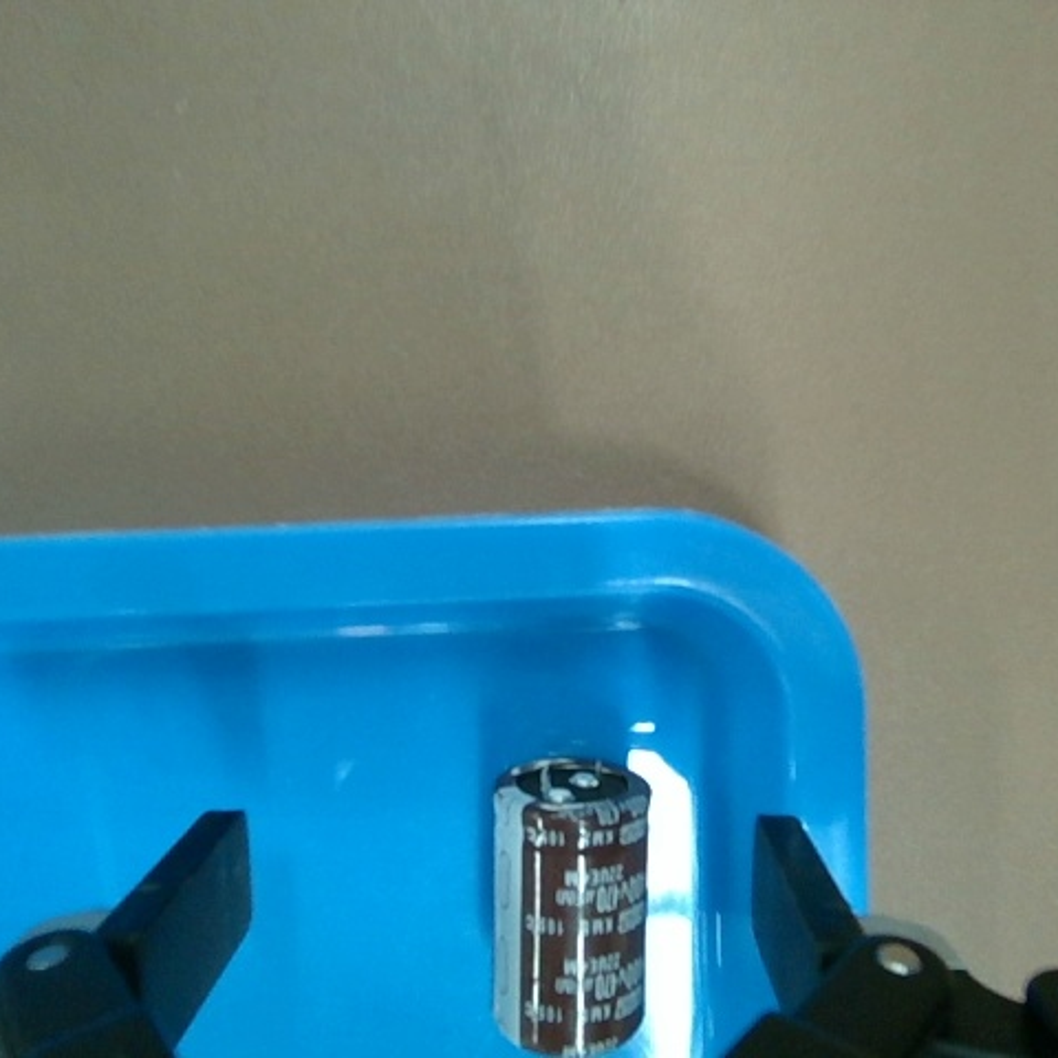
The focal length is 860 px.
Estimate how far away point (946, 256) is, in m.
0.173
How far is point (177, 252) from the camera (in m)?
0.169
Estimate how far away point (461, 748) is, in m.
0.175
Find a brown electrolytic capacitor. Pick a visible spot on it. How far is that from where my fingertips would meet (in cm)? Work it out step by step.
Where the fingertips would meet: pixel (502, 861), depth ~ 16.4 cm
Brown electrolytic capacitor: pixel (574, 907), depth ~ 14.9 cm
Forward = object depth - fingertip depth = 14.9 - 16.4 = -1.5 cm
Right of the fingertips ~ 1.4 cm
Down from the fingertips ~ 0.2 cm
Distance = sqrt(forward**2 + right**2 + down**2) = sqrt((-1.5)**2 + 1.4**2 + 0.2**2) = 2.1 cm
